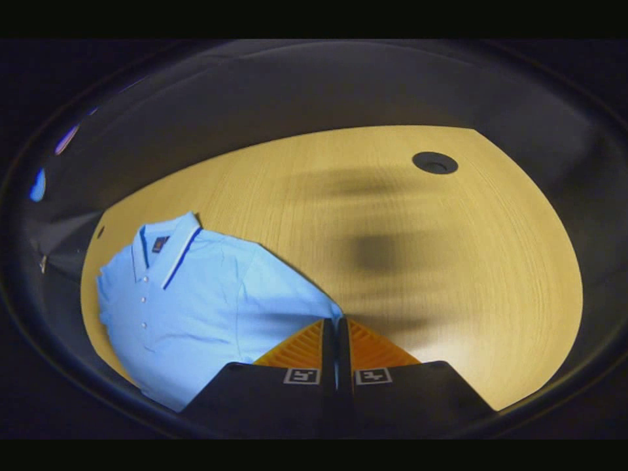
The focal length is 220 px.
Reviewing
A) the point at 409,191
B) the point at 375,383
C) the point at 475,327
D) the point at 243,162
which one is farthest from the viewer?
the point at 243,162

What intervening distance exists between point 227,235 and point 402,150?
0.28 metres

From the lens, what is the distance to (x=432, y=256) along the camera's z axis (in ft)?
0.58

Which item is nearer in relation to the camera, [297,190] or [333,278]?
[333,278]

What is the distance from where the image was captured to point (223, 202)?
0.29 metres

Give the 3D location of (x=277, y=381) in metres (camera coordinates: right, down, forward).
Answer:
(-0.016, 0.064, 0.062)

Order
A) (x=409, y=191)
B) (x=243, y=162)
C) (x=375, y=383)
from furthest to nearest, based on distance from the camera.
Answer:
(x=243, y=162)
(x=409, y=191)
(x=375, y=383)

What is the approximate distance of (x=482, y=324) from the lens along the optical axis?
12.2cm

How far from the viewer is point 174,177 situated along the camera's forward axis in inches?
15.70

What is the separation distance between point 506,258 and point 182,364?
0.38 meters

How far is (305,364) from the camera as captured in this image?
8.2 cm

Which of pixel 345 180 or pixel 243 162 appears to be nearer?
pixel 345 180

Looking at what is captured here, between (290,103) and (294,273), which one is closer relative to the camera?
(294,273)

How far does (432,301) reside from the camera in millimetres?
151

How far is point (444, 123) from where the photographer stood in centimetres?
28.8

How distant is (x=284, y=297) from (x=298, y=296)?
0.01 m

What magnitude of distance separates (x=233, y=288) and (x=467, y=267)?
0.780ft

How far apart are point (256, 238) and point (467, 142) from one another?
0.38 m

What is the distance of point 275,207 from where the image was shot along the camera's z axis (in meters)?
0.26

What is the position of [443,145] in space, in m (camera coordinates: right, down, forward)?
(0.202, -0.167, 0.259)

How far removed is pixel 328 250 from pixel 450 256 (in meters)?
0.12

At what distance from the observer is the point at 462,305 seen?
0.14m

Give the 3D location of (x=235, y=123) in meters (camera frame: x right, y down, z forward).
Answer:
(-0.141, -0.219, 0.296)
